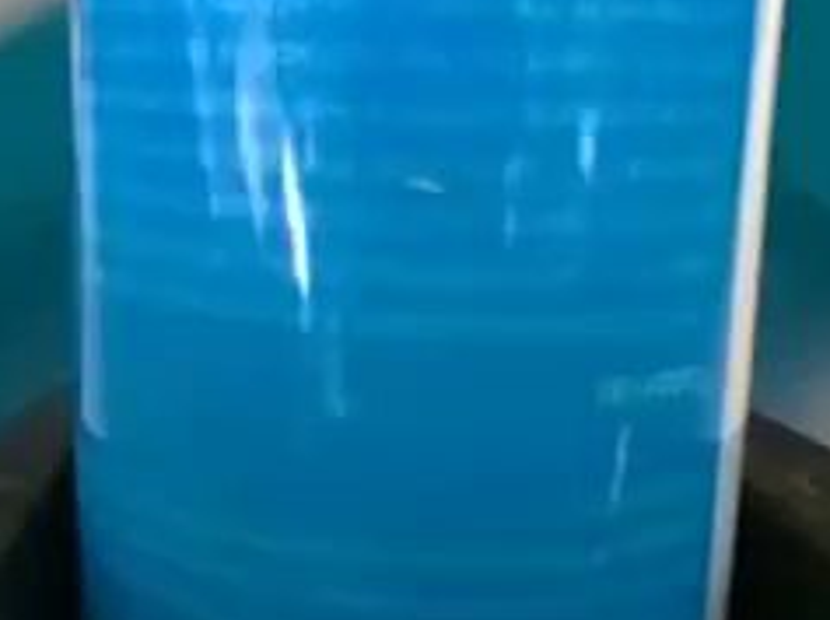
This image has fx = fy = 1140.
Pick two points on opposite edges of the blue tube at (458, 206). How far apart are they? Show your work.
Actual size ≈ 4.1 cm
Endpoints: (82, 206), (758, 206)
Size in pixels = 758 - 82 = 676 px
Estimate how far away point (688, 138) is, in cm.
6.4
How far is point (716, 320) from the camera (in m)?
0.07
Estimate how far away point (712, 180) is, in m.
0.07
